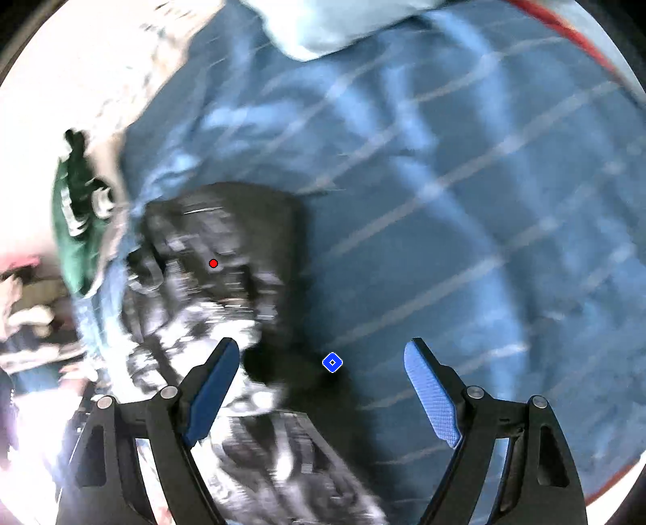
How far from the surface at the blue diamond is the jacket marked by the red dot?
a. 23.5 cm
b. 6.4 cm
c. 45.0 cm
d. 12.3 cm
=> d
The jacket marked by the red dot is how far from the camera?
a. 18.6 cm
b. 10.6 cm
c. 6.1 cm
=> a
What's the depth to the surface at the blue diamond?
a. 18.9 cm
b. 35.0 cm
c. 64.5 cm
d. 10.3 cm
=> a
